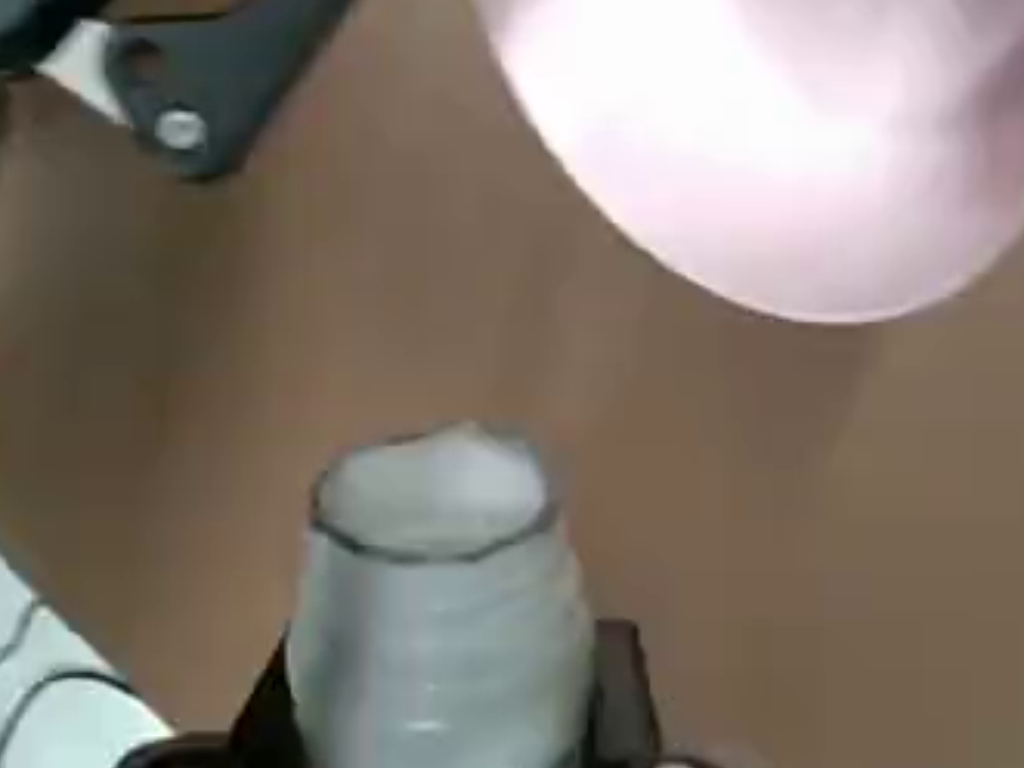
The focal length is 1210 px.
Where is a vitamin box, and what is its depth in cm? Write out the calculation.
Position in the image: (437, 723)
Endpoints: (295, 715), (586, 715)
Size in pixels = 586 − 295 = 291 px
Physical size ≈ 3.0 cm
Depth = focal length × physical size ÷ size in pixels = 1210 × 3.0 ÷ 291 = 12.5 cm
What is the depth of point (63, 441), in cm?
72.0
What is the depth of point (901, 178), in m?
0.204
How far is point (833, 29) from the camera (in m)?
0.214
